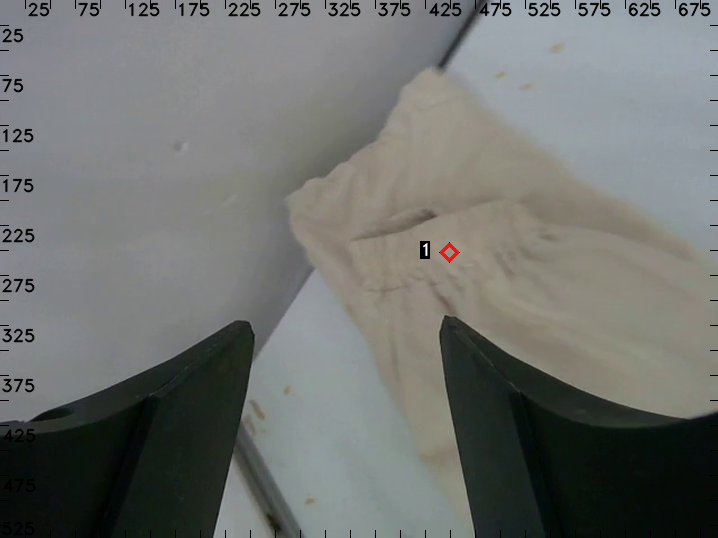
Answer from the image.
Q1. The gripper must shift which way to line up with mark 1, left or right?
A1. Right.

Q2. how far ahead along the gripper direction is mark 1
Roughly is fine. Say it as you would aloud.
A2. Thirteen centimetres.

